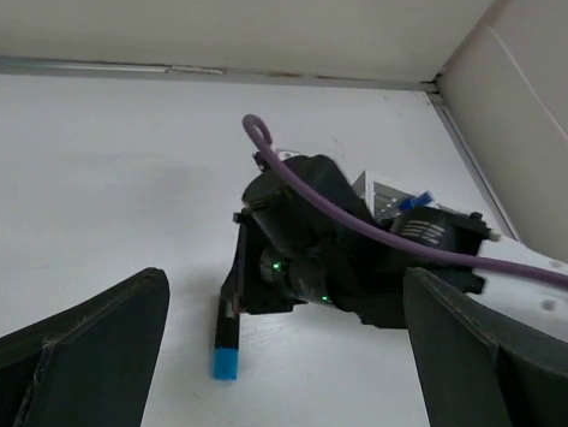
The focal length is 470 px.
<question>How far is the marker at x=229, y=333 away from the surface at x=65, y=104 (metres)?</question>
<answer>0.369 m</answer>
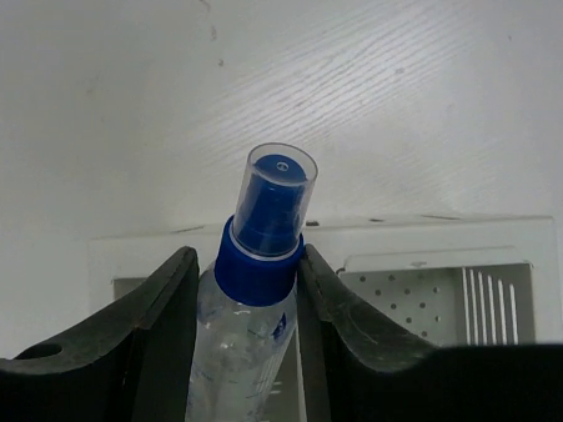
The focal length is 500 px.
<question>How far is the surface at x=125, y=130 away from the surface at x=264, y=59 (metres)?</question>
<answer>0.104 m</answer>
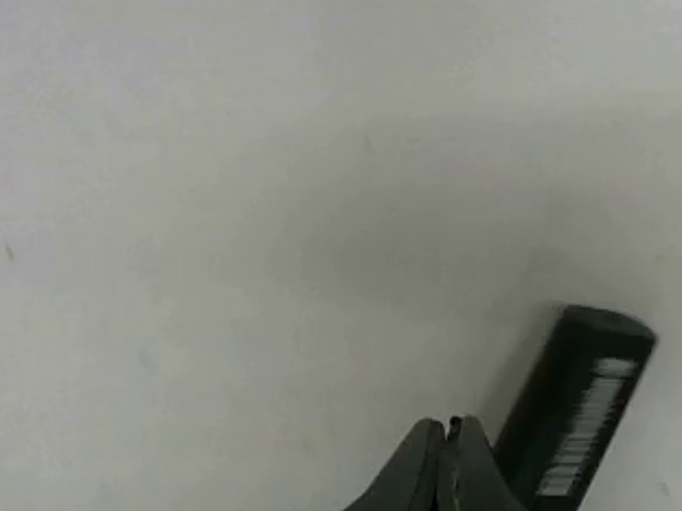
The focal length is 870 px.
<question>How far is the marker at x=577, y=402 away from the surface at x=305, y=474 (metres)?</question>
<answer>0.070 m</answer>
